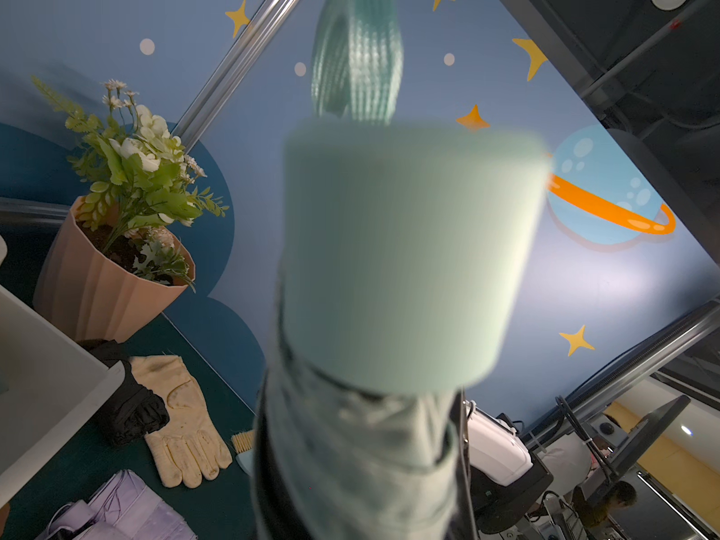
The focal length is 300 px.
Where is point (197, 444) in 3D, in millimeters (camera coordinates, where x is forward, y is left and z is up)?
(504, 285, -286)

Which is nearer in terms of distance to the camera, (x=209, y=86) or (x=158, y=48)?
(x=158, y=48)

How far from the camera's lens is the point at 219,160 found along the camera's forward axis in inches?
25.88

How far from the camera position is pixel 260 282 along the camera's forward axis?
0.69m

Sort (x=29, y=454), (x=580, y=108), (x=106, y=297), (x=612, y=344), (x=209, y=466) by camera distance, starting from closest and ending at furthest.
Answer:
(x=29, y=454) < (x=106, y=297) < (x=209, y=466) < (x=580, y=108) < (x=612, y=344)

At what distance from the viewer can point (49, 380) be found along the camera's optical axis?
244 millimetres

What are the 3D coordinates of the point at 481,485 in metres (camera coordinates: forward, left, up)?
(0.389, -0.160, -0.266)

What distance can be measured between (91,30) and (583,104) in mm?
833

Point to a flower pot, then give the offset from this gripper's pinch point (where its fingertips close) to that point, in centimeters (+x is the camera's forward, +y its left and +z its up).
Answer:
(110, 281), offset (32.3, 35.1, 4.0)

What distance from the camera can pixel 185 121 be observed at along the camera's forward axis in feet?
2.09

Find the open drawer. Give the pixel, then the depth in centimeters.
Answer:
[40, 374], 24.2 centimeters

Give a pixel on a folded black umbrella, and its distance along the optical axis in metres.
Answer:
(128, 406), 0.418 metres

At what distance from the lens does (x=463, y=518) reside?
0.314 ft

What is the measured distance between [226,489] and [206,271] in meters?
0.69

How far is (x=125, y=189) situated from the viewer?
1.431ft

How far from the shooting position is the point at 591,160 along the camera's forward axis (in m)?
0.63

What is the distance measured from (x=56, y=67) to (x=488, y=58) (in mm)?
711

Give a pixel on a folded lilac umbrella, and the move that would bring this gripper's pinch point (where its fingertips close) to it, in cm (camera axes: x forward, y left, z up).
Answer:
[132,510], offset (25.9, 28.1, -22.6)

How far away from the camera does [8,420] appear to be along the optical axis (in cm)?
22.2

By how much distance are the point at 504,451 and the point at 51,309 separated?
2.147ft

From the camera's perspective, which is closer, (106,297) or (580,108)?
(106,297)
